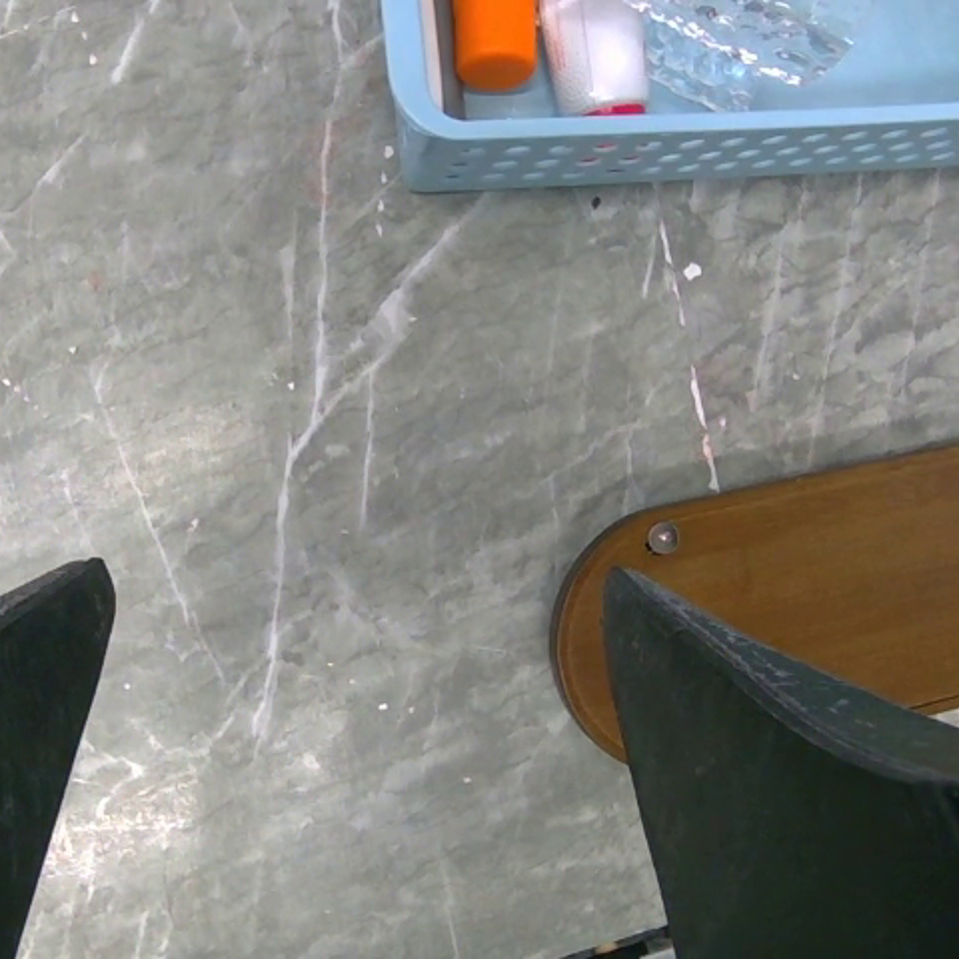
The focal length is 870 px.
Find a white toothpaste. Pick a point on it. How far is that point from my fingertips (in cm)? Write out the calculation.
Where the fingertips would meet: pixel (352, 586), depth ≈ 14.9 cm
White toothpaste: pixel (580, 60), depth ≈ 30.1 cm
Ahead = object depth − fingertip depth = 30.1 − 14.9 = 15.2 cm
Right of the fingertips ≈ 7.4 cm
Down from the fingertips ≈ -16.6 cm
Straight-line distance = √(ahead² + right² + down²) = √(15.2² + 7.4² + (-16.6)²) = 23.7 cm
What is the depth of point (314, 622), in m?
0.325
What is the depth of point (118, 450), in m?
0.314
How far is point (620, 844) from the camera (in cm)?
34.3
